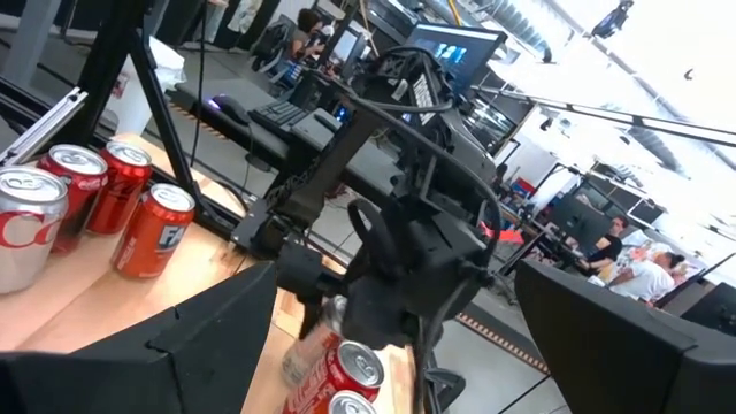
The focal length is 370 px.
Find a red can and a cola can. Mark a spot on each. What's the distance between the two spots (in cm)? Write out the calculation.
Red can: pixel (162, 217), depth ≈ 44.9 cm
Cola can: pixel (70, 161), depth ≈ 40.5 cm
Gap in the image plane ≈ 10.1 cm
Depth gap = 44.9 − 40.5 = 4.4 cm
Distance = √(gap in the image plane² + depth gap²) = √(10.1² + 4.4²) = 11.0 cm
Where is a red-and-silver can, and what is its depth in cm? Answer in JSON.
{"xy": [31, 189], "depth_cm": 34.6}
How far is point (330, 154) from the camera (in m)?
0.601
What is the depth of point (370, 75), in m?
0.528
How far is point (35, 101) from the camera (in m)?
0.640
